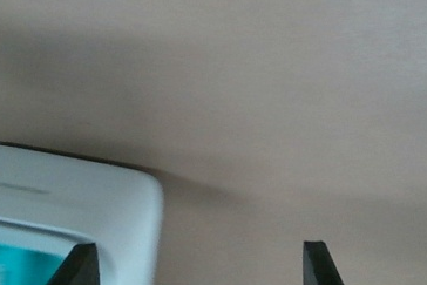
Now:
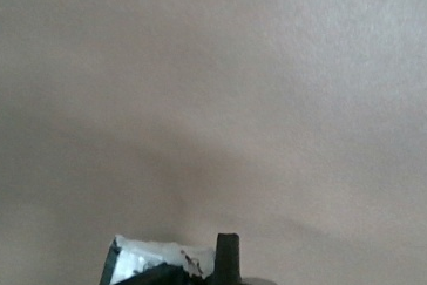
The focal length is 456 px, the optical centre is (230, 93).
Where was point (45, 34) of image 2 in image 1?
out of view
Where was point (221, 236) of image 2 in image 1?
on the gripper
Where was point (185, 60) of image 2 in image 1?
out of view
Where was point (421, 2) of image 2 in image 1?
out of view
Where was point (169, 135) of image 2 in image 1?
out of view
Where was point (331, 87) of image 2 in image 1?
out of view
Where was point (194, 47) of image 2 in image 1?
out of view
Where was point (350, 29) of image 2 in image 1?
out of view
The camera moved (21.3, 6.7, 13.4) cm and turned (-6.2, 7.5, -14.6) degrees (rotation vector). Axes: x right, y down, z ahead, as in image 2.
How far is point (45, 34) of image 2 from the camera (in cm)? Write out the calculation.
In image 1: out of view, so can't triangulate
Depth by eye ≈ 17.7 cm
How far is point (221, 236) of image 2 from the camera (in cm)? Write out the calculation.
In image 1: it moves with the camera, so can't triangulate
Depth by eye ≈ 15.4 cm
